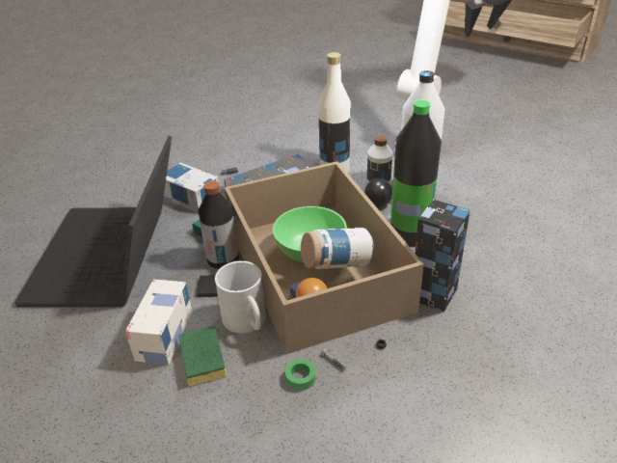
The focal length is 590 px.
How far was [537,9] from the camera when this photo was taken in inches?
80.68

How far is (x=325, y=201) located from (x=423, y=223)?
38.2cm

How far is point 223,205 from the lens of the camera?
1153 millimetres

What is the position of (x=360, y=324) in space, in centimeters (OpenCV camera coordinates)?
(9.3, 16.8, 106.8)

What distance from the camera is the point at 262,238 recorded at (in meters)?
1.298

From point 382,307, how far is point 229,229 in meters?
0.342

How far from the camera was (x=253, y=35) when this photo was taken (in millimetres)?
2329

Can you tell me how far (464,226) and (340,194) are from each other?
365 millimetres

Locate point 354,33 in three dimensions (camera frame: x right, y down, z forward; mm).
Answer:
(178, -772, 2310)

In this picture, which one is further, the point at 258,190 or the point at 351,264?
the point at 258,190

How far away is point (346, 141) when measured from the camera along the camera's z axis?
144.4cm

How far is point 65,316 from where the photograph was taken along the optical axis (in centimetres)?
113.1

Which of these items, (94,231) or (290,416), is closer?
(290,416)

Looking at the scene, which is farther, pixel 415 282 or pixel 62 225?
pixel 62 225

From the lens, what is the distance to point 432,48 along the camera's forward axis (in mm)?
1390

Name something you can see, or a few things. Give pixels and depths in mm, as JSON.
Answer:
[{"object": "bottle", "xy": [218, 227], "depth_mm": 1161}, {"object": "mug", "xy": [241, 302], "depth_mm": 1036}, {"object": "sponge", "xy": [201, 355], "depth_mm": 1011}]

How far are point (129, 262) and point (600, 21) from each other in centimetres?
176.9

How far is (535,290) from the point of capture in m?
1.146
